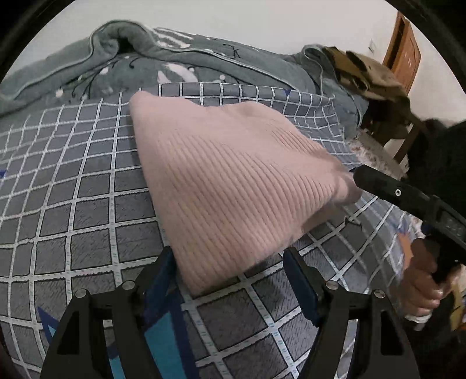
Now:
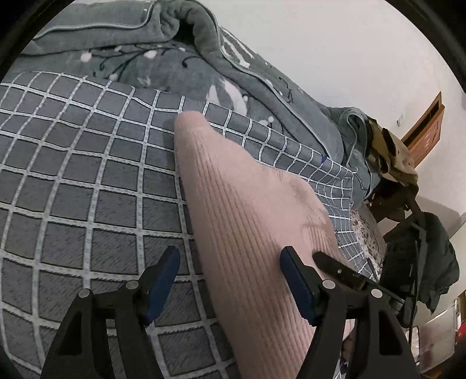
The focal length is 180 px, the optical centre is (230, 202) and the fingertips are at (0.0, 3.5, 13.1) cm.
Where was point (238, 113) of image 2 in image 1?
[188, 82]
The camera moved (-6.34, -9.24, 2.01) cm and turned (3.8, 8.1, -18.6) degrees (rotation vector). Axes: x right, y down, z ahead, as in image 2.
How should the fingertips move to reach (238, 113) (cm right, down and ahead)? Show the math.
Match in image 1: (188, 82)
Lens distortion: large, but it mostly cancels out here
Without the rotation = (188, 82) rotated by (-3.8, -8.1, 18.6) degrees = (202, 85)
Disparity in x = 202 − 238 = -36 px
Pixels from centre = 202 − 230 = -28 px
Depth = (focal length × move right − pixels from centre × move ahead) / disparity = (180 × (-6.34) − (-28) × 2.01) / (-36) = (-1141.2 − (-56.28)) / (-36) = -1084.92 / (-36) = 30.1 cm
Right of the camera ≈ 1.5 cm
Down from the camera ≈ -16.3 cm
Offset = (right, down, depth) − fingertips = (1.5, -16.3, 30.1) − (0.0, 3.5, 13.1) = (1.5, -19.8, 17.0) cm
Between the fingers? no
